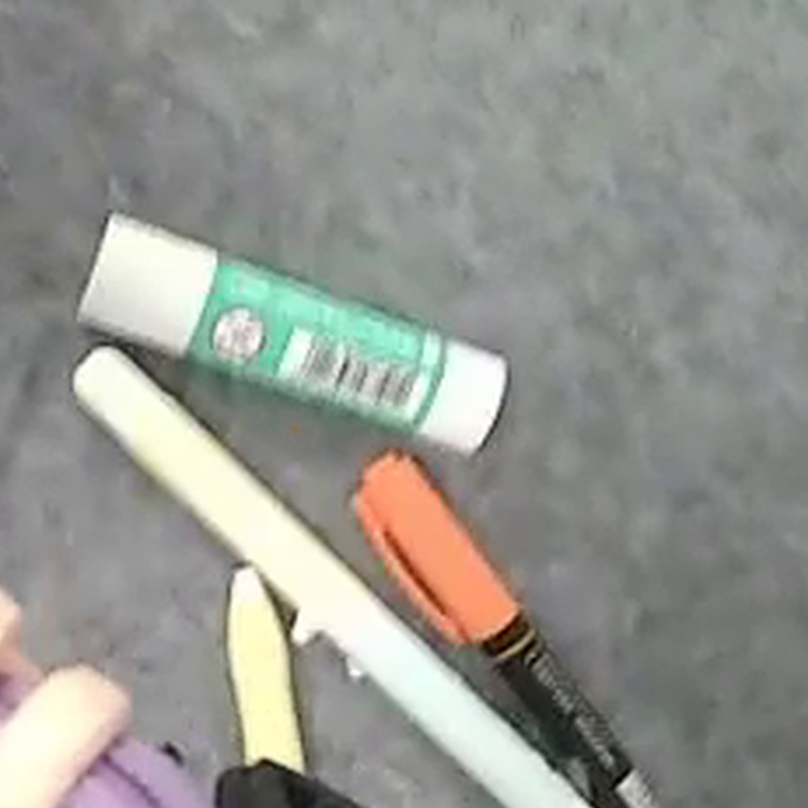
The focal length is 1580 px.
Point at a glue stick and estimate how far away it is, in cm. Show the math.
Position in the image: (292, 337)
Edge pixels: (91, 266), (499, 415)
Span in pixels = √((499 − 91)² + (415 − 266)²) = 434 px
True span ≈ 8.4 cm
Distance = focal length × true span ÷ span in pixels = 1580 × 8.4 ÷ 434 = 30.6 cm
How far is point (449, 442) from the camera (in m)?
0.315
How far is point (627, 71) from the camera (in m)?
0.347
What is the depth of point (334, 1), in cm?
33.1
